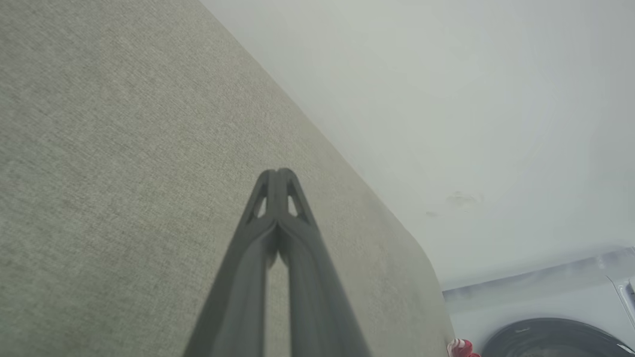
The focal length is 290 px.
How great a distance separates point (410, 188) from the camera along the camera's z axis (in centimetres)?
85.1

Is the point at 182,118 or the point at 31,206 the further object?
the point at 182,118

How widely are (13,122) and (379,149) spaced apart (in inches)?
27.68

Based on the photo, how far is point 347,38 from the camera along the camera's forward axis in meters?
0.57

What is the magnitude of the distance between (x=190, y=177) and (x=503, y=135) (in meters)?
0.76

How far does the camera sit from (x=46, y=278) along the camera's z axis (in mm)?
122

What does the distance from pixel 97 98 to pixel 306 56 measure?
482 millimetres

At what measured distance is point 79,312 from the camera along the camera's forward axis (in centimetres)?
12.9

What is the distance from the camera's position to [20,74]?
0.442 feet

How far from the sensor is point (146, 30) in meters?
0.23

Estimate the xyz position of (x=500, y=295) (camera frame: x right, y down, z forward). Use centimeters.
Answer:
(66.6, 42.8, 114.9)

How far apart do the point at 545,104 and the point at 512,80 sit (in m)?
0.12

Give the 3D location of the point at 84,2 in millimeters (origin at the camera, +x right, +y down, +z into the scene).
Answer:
(-170, -128, 185)

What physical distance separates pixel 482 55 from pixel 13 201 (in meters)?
0.72

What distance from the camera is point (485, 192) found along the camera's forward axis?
86.3cm

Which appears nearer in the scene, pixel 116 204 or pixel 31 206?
pixel 31 206

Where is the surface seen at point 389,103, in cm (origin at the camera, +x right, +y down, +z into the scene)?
(16.1, -17.0, 66.9)

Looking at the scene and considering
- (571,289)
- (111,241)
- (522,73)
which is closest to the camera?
(111,241)

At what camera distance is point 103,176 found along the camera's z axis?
0.15 meters

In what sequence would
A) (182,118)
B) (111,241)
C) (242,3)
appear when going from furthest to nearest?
(242,3) > (182,118) > (111,241)

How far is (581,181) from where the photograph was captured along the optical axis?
83.7 centimetres

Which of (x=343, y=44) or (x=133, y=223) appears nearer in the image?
(x=133, y=223)

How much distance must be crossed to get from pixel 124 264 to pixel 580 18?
2.657 ft
